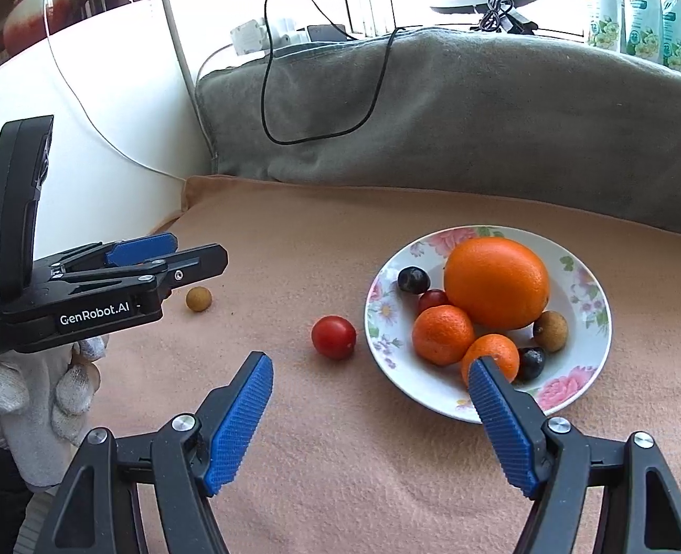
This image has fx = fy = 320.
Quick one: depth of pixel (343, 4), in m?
About 0.772 m.
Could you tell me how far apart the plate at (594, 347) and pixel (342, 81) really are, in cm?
Roughly 34.0 cm in a straight line.
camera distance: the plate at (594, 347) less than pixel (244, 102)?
yes
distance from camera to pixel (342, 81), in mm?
About 305 mm.
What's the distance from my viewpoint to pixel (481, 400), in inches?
Estimated at 3.7 in.
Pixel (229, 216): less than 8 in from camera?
no
